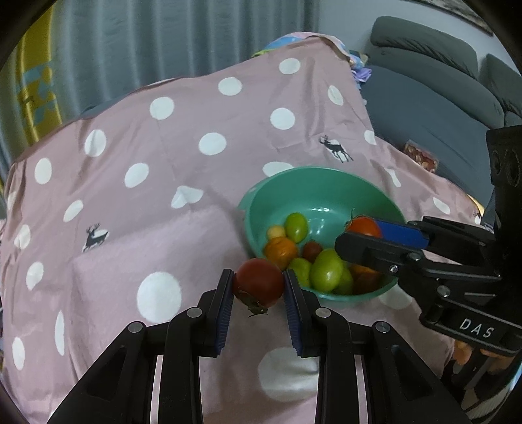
Is the width of the green oval fruit at pixel (296,224) small enough for fingers that open to 50mm? Answer yes or no.

yes

Is the green bowl at pixel (327,195) a place that the dark red tomato at pixel (258,284) reaches by moving closer to the camera or farther from the camera?

farther

If someone dragged the green oval fruit at pixel (296,224) to the dark red tomato at pixel (258,284), would that drag bring the object closer to the camera or farther from it?

closer

If the dark red tomato at pixel (258,284) is your reference, is the green bowl at pixel (327,195) up or down in this image?

up

Depth from the camera, the orange at pixel (280,250) as reference: is the dark red tomato at pixel (258,284) closer or farther?

closer

